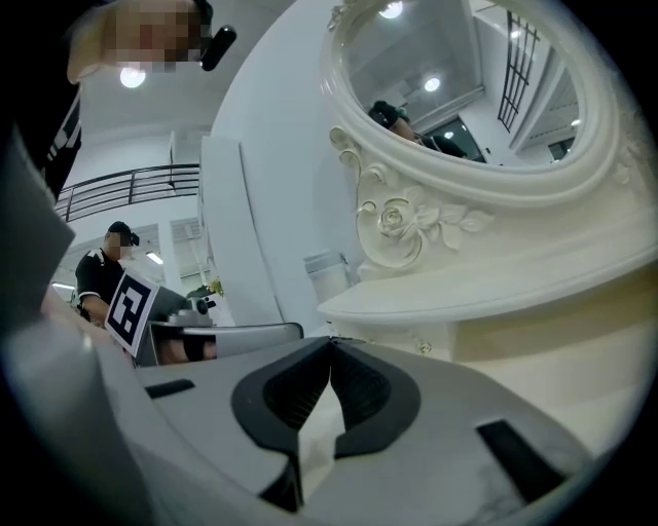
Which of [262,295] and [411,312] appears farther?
[262,295]

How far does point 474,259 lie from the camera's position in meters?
0.174

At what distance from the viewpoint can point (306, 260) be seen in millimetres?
337

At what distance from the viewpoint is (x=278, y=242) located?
2.166 feet

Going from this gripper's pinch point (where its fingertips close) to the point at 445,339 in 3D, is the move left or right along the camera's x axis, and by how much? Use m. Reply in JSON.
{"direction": "right", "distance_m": 0.125}

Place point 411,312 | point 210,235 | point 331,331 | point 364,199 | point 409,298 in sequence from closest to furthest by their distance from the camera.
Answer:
point 411,312 < point 409,298 < point 364,199 < point 331,331 < point 210,235

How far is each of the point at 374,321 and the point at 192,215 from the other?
3340mm

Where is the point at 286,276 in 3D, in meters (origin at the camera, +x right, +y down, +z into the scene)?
(-0.197, 0.081, 0.674)

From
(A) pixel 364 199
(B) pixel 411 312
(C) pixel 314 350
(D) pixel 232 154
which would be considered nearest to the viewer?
(C) pixel 314 350

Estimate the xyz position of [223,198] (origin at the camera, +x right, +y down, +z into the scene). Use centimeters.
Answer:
(-58.6, -33.0, 72.3)

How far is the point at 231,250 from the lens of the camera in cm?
71.1

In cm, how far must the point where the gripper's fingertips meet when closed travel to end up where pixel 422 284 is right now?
15.7

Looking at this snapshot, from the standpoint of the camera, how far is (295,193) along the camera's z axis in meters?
0.507

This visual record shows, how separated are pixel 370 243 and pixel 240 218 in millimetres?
775

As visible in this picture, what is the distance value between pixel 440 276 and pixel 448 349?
101 mm

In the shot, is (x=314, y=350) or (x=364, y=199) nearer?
(x=314, y=350)

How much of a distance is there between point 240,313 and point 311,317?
0.371m

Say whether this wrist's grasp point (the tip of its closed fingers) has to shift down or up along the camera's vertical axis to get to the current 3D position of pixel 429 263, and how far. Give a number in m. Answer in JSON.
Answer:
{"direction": "up", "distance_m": 0.046}

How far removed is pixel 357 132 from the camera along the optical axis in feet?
0.768

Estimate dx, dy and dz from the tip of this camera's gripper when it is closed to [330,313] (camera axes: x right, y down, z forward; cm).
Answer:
(0.7, 2.3, 10.0)

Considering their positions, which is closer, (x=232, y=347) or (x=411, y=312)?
(x=232, y=347)

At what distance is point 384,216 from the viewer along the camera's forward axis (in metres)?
0.241

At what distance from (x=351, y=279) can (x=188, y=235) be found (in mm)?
4121

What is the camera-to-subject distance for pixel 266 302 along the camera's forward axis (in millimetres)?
778

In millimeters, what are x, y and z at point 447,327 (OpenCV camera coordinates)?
(117, 68, 125)

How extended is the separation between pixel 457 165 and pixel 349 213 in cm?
25.3

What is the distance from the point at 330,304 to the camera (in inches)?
9.39
